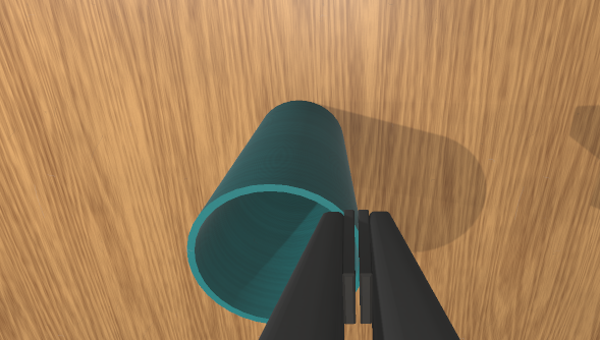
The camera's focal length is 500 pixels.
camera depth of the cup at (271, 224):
26.6 cm
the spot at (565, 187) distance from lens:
29.7 cm
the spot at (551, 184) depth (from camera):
29.7 cm
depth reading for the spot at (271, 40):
27.1 cm
